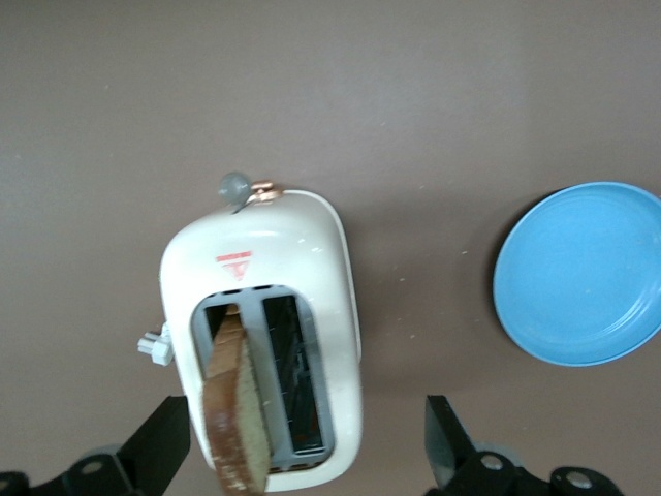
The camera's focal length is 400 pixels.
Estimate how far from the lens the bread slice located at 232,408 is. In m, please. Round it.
0.23
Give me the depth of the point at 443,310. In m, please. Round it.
0.45
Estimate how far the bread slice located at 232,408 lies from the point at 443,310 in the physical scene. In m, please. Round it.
0.28
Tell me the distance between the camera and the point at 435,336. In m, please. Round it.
0.45
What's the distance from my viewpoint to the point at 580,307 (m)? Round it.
0.44
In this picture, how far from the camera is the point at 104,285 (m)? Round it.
0.45
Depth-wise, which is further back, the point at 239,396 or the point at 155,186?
point at 155,186
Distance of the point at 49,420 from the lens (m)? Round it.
0.49
